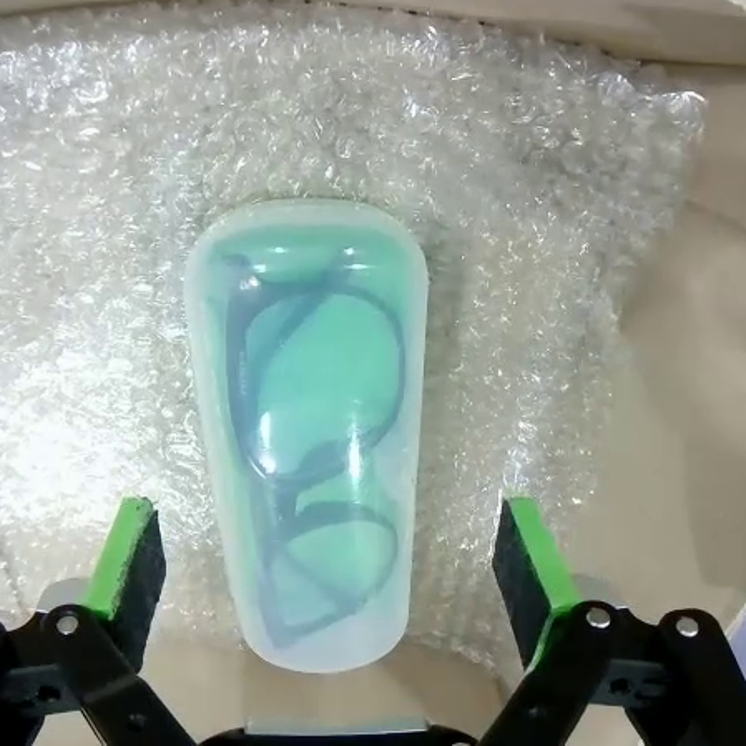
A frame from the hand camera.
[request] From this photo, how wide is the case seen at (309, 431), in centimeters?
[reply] 6.2 cm
